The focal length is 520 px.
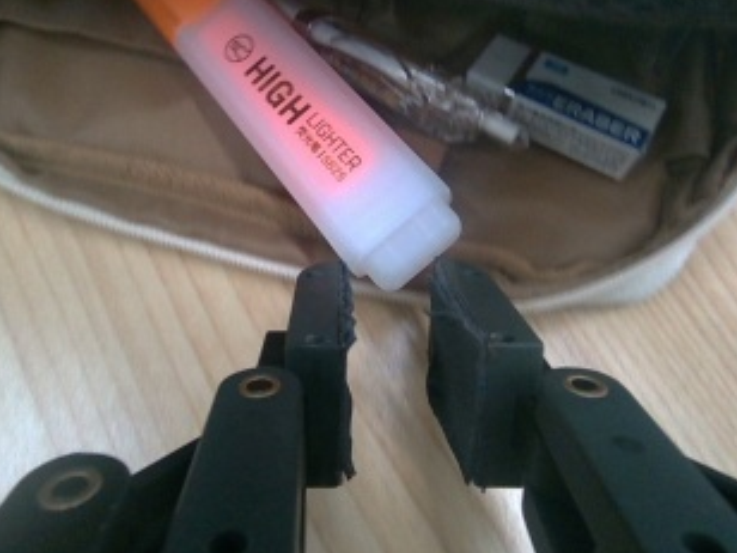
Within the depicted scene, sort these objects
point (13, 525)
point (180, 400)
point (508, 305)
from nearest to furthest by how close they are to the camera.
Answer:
point (13, 525)
point (508, 305)
point (180, 400)

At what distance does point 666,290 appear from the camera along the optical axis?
12.3 centimetres

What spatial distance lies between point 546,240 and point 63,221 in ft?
0.399

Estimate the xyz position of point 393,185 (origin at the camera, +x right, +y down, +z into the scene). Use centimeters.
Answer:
(0.4, -1.6, 9.1)

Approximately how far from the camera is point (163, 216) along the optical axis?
12.7cm

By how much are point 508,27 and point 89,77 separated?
0.371 ft

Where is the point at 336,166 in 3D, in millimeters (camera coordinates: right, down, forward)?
(-6, -20, 93)

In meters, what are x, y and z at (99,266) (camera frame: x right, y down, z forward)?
(-0.068, -0.002, 0.128)

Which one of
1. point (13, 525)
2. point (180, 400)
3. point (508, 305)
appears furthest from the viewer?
point (180, 400)

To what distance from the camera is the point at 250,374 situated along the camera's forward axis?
70 millimetres

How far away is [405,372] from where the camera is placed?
11.7 centimetres

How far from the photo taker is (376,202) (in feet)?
0.298

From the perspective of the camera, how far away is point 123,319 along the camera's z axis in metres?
0.123

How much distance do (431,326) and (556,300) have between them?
3.8 cm

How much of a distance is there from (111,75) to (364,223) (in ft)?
0.319

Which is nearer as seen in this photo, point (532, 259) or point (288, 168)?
point (288, 168)

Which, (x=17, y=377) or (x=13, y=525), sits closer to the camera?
(x=13, y=525)

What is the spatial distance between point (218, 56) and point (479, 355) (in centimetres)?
9.2

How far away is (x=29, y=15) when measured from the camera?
0.144 meters

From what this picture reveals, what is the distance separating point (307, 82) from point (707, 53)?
0.318 ft

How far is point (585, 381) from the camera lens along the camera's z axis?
71 millimetres

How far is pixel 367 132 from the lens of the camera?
0.093 m
